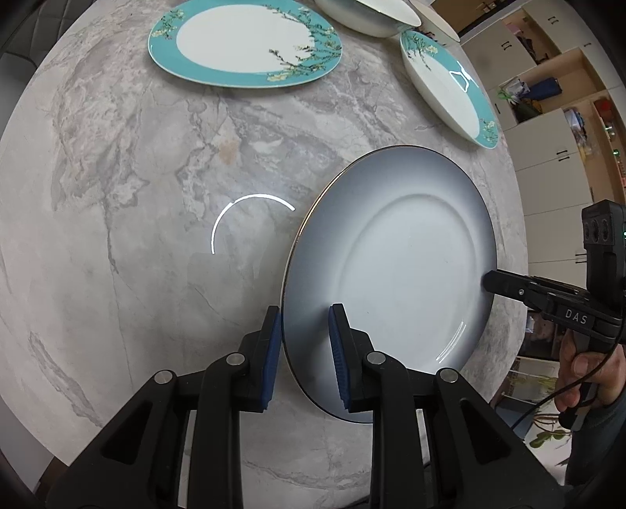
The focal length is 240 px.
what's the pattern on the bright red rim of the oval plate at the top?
the rim is actually teal, not red, and it has a branch-and-blossom pattern.
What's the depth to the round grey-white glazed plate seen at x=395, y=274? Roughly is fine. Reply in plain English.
132 mm, roughly.
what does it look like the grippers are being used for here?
gripping and handling a plate
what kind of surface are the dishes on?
they're on a round table with a grey and white marble-look top.
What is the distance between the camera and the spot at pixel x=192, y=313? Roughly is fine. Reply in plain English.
It's about 147 mm away.
